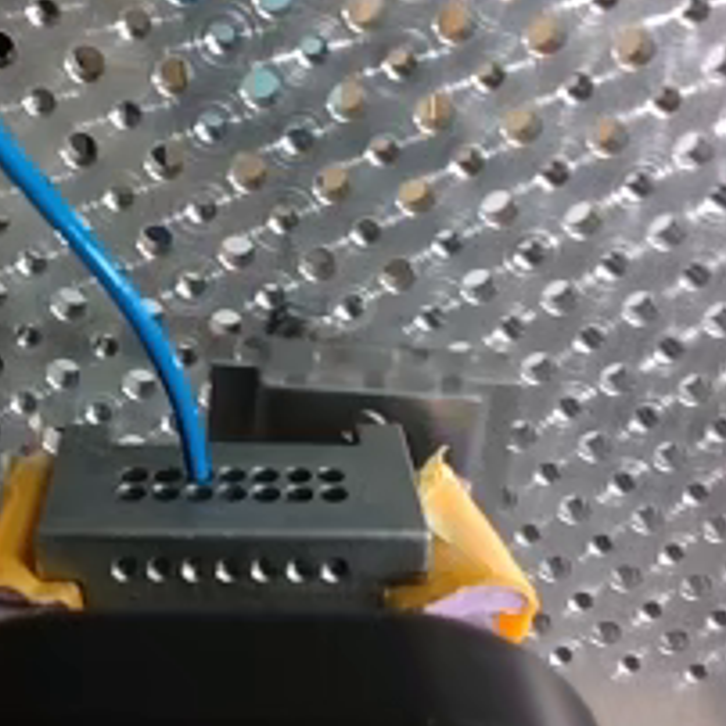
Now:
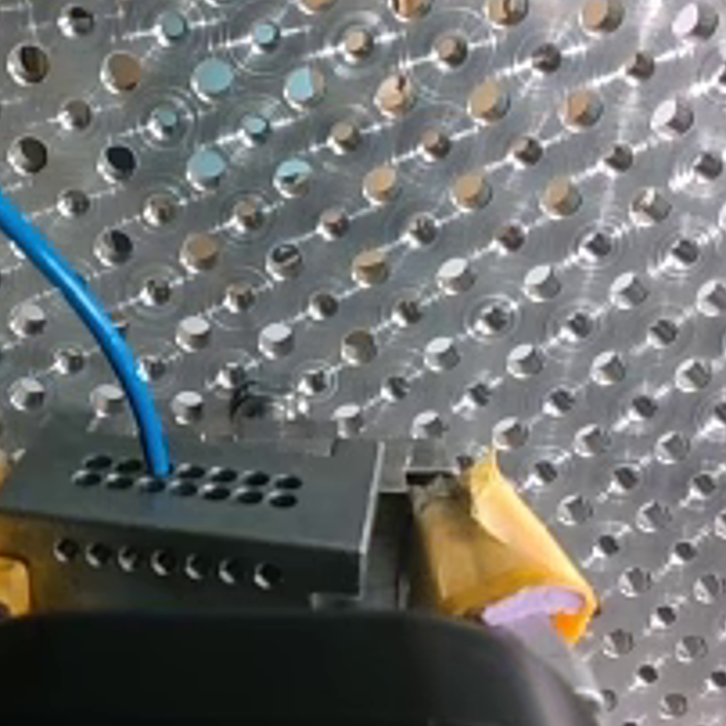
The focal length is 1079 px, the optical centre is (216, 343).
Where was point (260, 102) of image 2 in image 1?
[320, 22]
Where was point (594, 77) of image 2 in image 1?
[650, 16]
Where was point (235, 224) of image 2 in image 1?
[285, 145]
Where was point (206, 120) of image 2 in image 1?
[264, 37]
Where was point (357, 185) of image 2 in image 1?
[409, 112]
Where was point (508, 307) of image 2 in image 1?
[547, 242]
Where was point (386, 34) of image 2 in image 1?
out of view
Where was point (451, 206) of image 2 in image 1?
[499, 138]
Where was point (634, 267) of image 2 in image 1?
[673, 209]
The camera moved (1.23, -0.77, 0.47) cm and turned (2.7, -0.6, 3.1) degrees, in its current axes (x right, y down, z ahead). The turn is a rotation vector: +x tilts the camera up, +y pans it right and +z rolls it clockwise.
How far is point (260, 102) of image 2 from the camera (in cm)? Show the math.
Same point in image 1: (320, 22)
Lens distortion: small
Without the rotation = (320, 22) rotated by (-2.7, 0.6, -3.1) degrees = (314, 71)
Shift in x = 314 - 260 = 54 px
Pixels from centre = 314 - 216 = 98 px
Depth = (focal length * move right - pixels from centre * move ahead) / shift = (1079 * 1.23 - 98 * 0.47) / 54 = (1327.17 - 46.06) / 54 = 1281.11 / 54 = 23.7 cm
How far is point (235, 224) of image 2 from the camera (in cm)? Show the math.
Same point in image 1: (285, 145)
Lens distortion: small
Without the rotation = (285, 145) rotated by (-2.7, 0.6, -3.1) degrees = (286, 193)
Shift in x = 286 - 235 = 51 px
Pixels from centre = 286 - 216 = 70 px
Depth = (focal length * move right - pixels from centre * move ahead) / shift = (1079 * 1.23 - 70 * 0.47) / 51 = (1327.17 - 32.9) / 51 = 1294.27 / 51 = 25.4 cm
